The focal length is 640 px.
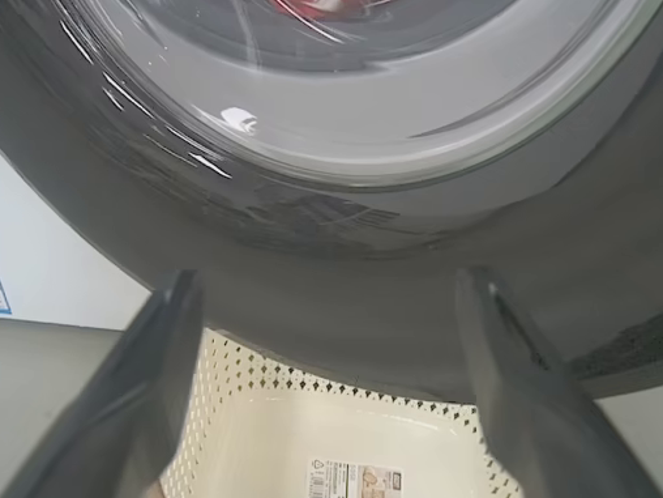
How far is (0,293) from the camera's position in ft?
1.802

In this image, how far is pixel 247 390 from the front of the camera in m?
0.563

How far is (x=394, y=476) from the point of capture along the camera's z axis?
533 mm

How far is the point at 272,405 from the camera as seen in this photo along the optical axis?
22.24 inches

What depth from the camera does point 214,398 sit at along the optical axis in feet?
1.766

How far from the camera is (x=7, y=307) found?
56.3 cm

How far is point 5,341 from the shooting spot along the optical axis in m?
0.579

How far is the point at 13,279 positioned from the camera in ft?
1.756
